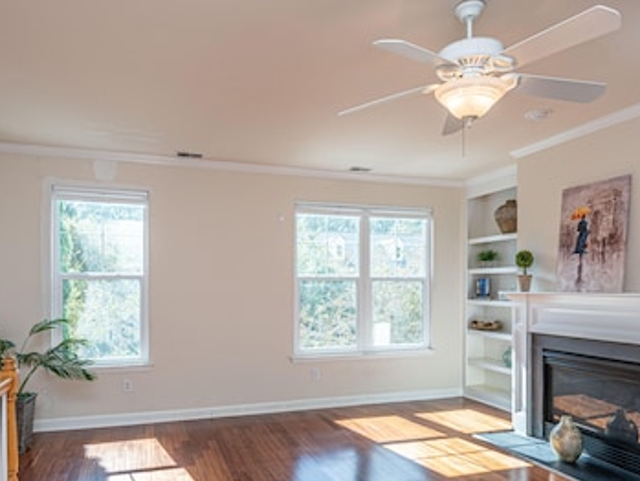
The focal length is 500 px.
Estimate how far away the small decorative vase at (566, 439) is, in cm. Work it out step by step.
Endpoints: (566, 415), (566, 463)
Actual size ≈ 35.7 cm
Size in pixels = 463 − 415 = 48 px
Depth = focal length × actual size / size in pixels = 500 × 35.7 / 48 = 371.9 cm
